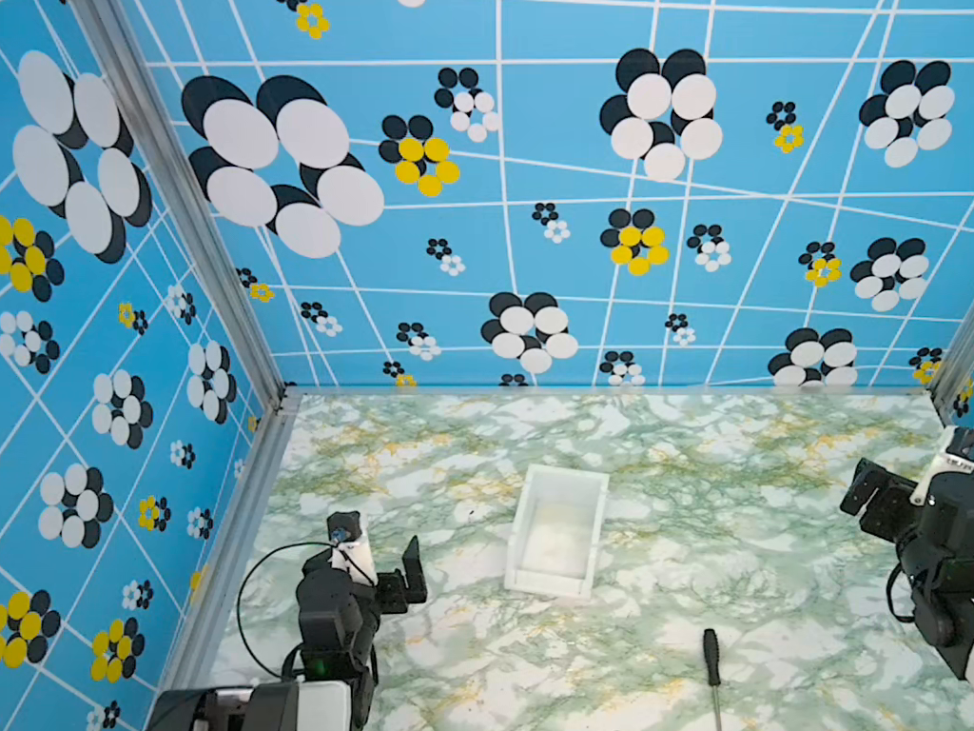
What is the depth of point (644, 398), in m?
1.222
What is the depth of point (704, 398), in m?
1.218
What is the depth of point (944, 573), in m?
0.624
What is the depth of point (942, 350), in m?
1.196
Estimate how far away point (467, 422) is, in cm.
118.5
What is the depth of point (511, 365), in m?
1.226
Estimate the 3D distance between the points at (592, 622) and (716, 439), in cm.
39.4
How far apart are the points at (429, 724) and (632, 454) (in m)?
0.511
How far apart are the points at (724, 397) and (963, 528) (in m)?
0.635
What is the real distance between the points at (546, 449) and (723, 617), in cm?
38.6
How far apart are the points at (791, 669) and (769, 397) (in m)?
0.491
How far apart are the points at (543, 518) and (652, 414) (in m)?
0.278
